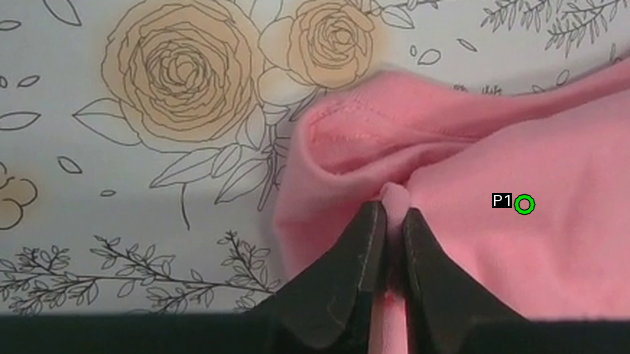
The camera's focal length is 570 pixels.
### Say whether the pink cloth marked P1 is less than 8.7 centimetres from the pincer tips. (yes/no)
yes

